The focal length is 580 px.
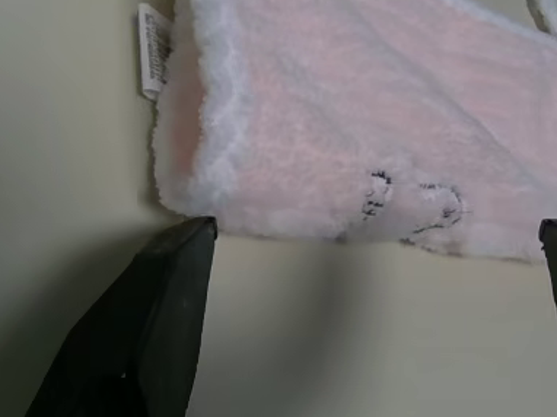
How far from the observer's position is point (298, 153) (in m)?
0.13

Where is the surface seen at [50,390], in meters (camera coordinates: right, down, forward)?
(-0.028, 0.022, 0.074)

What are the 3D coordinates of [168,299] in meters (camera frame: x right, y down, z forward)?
(-0.017, 0.014, 0.091)

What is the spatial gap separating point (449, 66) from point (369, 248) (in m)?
0.08

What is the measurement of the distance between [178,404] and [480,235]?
12.9 centimetres

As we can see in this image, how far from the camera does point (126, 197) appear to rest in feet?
0.42

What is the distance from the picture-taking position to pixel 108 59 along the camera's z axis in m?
0.14

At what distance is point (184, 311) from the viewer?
10.1 centimetres

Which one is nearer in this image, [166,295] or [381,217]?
[166,295]

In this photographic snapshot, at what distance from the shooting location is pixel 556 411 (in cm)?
20.5

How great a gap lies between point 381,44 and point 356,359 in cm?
8.8

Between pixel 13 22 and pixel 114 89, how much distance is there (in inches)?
0.96

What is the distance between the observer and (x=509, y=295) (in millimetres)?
209

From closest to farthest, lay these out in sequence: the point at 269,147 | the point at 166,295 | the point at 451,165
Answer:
the point at 166,295, the point at 269,147, the point at 451,165

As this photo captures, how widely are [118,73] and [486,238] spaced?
13.0cm

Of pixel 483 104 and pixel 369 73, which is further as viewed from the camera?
pixel 483 104

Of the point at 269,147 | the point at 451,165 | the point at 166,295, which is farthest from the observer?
the point at 451,165

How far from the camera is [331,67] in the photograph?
0.15 meters

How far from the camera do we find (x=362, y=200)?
5.74 inches

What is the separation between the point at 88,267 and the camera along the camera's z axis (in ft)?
0.39

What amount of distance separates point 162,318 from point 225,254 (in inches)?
2.04

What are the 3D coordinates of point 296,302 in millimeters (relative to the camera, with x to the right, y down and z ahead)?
(5, 24, 149)

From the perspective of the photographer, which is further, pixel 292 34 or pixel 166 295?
pixel 292 34
